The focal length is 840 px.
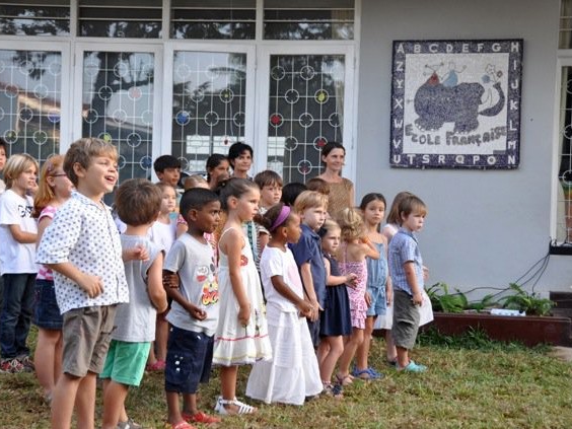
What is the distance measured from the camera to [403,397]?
5.57 metres

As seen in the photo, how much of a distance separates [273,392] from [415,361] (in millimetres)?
1889

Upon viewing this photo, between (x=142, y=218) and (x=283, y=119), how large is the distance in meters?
4.48

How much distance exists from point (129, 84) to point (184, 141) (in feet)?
2.69

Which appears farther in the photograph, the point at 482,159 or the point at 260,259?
the point at 482,159

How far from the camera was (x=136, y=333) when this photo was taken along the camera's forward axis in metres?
4.26

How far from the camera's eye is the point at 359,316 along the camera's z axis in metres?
5.84

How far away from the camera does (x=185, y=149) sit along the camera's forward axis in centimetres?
863

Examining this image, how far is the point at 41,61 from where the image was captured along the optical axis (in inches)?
343

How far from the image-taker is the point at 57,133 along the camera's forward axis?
8722 millimetres

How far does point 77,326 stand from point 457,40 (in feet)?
17.8

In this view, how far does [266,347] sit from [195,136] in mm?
4094

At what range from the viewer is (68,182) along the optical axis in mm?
4890

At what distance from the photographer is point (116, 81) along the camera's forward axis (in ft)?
28.5

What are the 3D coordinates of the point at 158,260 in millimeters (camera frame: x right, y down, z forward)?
(-639, 229, 4248)

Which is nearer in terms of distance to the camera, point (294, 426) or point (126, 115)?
point (294, 426)

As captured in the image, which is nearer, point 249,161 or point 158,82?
point 249,161

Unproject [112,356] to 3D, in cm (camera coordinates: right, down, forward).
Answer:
(-89, 73, 432)

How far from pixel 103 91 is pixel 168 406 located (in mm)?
4852

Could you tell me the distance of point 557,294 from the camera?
8.04 m

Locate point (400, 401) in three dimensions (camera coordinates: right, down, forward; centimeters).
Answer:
(74, 121, 544)

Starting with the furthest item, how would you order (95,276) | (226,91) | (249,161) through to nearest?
(226,91)
(249,161)
(95,276)

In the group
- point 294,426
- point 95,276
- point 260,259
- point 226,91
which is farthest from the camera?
point 226,91
